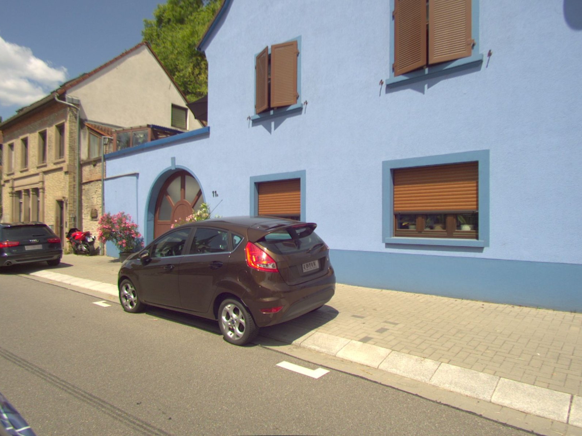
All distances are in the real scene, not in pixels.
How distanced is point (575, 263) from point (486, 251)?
1092 mm

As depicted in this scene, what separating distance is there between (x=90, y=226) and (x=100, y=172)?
96.7 inches

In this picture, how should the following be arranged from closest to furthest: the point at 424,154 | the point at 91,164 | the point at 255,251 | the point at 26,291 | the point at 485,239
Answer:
the point at 255,251
the point at 485,239
the point at 424,154
the point at 26,291
the point at 91,164

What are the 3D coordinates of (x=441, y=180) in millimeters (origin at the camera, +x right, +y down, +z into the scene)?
(2626, -639, 6385)

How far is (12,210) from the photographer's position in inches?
801

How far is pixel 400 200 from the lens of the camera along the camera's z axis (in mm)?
6849

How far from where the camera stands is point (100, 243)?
14.6 m

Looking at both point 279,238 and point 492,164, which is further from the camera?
point 492,164

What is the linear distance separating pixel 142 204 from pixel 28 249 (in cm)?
356

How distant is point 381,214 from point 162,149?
8028mm

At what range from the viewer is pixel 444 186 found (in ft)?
20.9

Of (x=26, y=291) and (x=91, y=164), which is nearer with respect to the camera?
(x=26, y=291)

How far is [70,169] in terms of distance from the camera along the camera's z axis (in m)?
15.9

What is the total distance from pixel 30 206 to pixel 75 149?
5.37m

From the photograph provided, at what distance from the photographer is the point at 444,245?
620 centimetres

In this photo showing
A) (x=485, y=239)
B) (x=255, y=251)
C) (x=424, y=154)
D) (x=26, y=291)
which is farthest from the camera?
(x=26, y=291)

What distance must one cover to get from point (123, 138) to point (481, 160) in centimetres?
1288

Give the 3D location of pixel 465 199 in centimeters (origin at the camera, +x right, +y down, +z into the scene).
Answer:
(293, -31, 614)

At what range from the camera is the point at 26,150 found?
64.9 ft

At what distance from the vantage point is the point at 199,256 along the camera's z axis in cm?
474

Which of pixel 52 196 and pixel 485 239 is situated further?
pixel 52 196

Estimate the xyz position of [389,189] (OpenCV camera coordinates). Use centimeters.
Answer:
(185, -51, 684)

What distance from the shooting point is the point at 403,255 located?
6.67m
